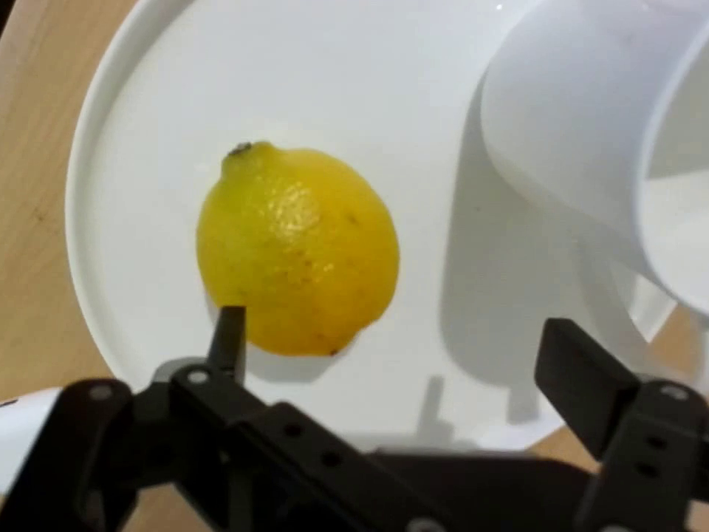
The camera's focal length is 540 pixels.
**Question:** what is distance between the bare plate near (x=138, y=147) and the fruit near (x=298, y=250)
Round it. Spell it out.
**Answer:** nine centimetres

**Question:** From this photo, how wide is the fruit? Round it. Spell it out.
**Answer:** seven centimetres

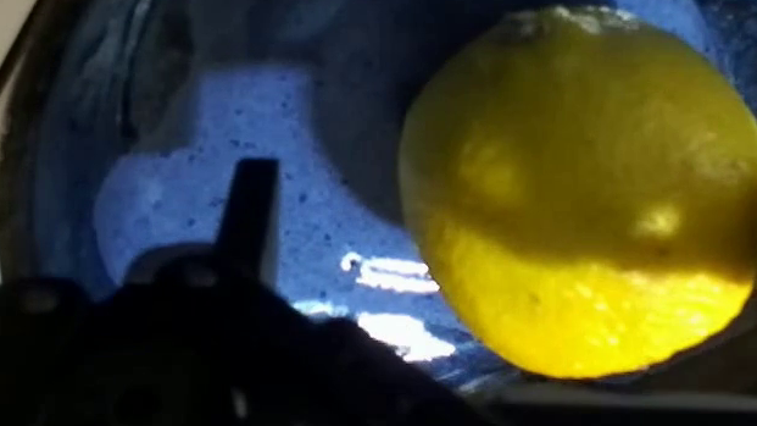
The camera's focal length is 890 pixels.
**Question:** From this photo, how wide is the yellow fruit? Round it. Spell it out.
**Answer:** six centimetres

